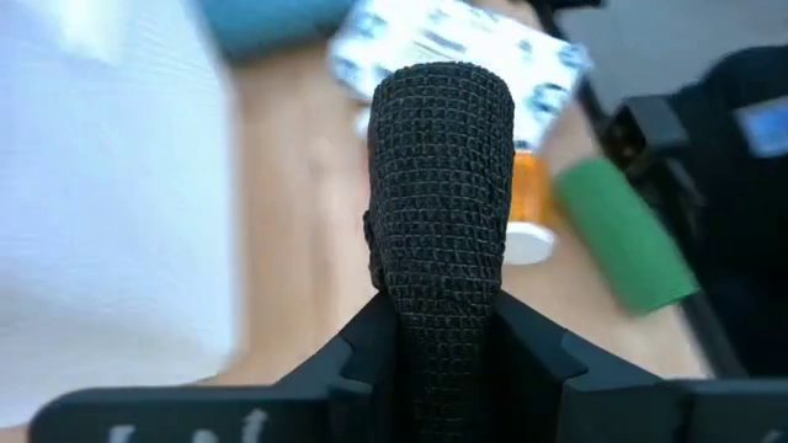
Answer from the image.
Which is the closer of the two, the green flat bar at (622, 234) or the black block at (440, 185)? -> I'd say the black block.
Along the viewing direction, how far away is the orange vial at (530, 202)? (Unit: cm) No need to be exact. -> The depth is 28 cm.
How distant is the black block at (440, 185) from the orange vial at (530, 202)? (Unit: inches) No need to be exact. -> The distance is about 8 in.
